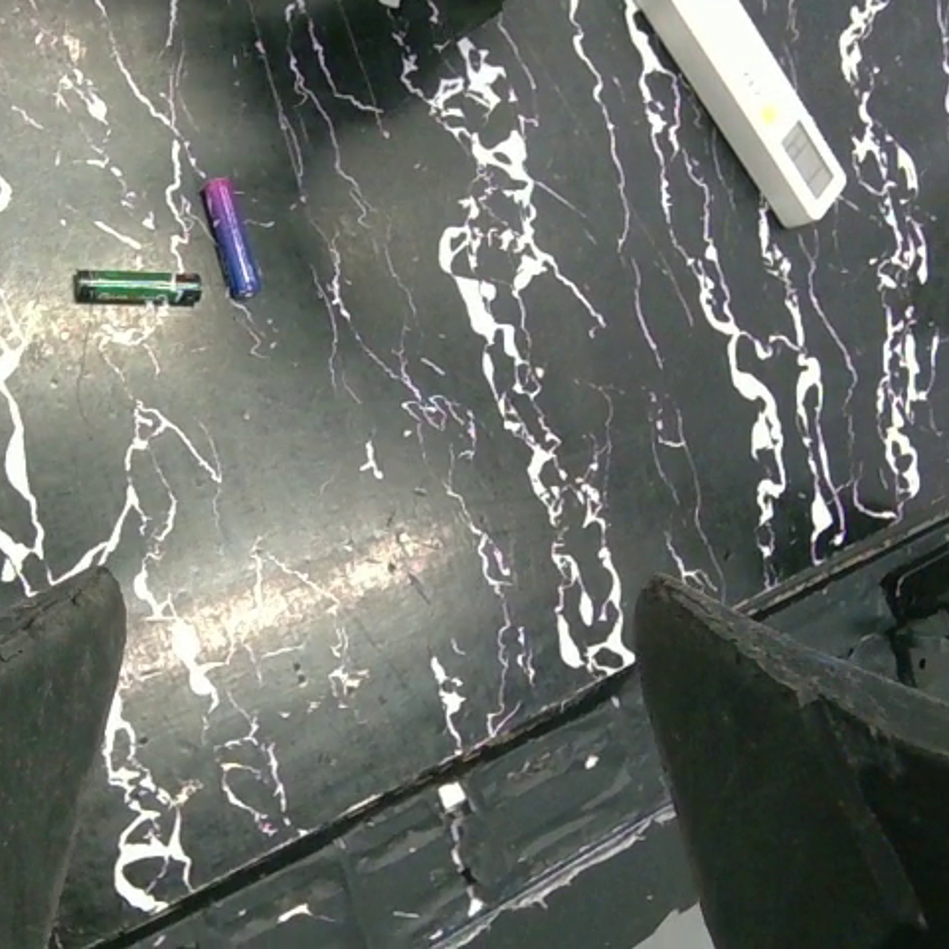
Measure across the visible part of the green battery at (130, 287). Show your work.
Physical size ≈ 4.4 cm
Endpoints: (73, 286), (200, 289)
Size in the image = √((200 - 73)² + (289 - 286)²) = 127 px
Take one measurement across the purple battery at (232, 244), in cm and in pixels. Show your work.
Physical size ≈ 4.5 cm
Endpoints: (212, 178), (249, 297)
Size in the image = √((249 - 212)² + (297 - 178)²) = 125 px
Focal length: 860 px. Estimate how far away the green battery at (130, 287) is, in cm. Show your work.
Distance from the camera = focal length · physical size / size in the image = 860 · 4.4 / 127 = 29.8 cm
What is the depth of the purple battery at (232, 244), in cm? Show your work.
Distance from the camera = focal length · physical size / size in the image = 860 · 4.5 / 125 = 31.0 cm
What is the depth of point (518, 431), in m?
0.378
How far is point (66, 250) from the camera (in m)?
0.297
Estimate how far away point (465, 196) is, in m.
0.366
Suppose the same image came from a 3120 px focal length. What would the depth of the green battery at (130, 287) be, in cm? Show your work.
Distance from the camera = focal length · physical size / size in the image = 3120 · 4.4 / 127 = 108.1 cm
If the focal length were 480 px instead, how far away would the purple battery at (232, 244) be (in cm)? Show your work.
Distance from the camera = focal length · physical size / size in the image = 480 · 4.5 / 125 = 17.3 cm
